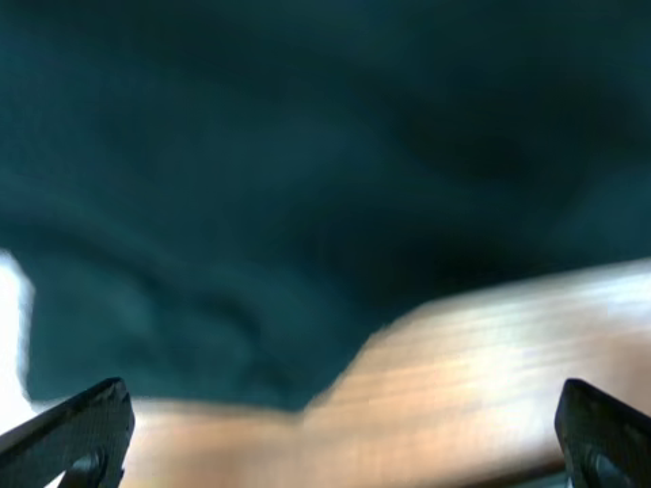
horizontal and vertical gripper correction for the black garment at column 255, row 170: left: 0.039 meters, up: 0.019 meters
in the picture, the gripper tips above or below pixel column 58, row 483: above
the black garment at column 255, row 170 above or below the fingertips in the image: above
